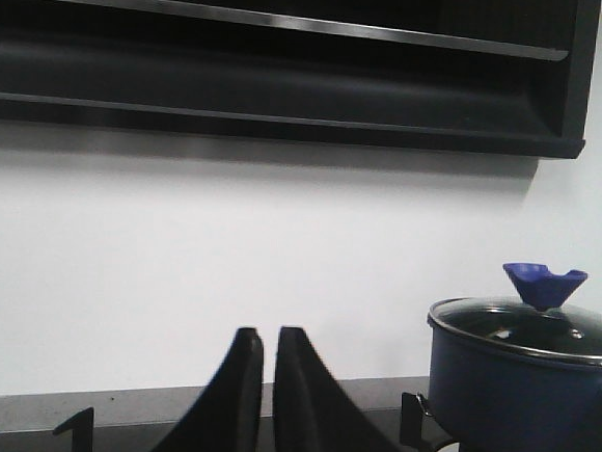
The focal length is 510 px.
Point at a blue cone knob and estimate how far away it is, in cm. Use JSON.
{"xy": [545, 290], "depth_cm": 40.1}
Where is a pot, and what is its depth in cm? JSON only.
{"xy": [515, 383], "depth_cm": 35.0}
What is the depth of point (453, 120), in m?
0.618
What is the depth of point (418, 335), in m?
0.693
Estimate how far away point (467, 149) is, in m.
0.614
